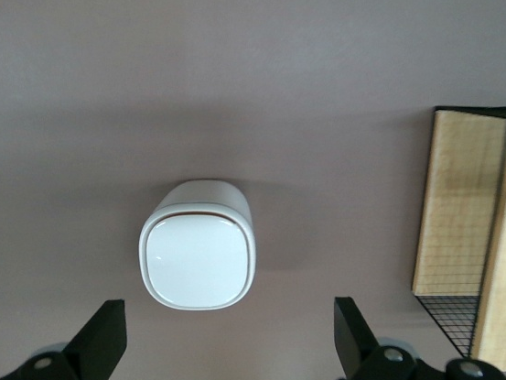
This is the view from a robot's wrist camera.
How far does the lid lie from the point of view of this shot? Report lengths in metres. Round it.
Relative to the camera, the lid sits at a depth of 0.40 m.

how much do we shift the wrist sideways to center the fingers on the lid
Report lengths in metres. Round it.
The left/right gap between the gripper fingers and the lid measures 0.06 m to the left.

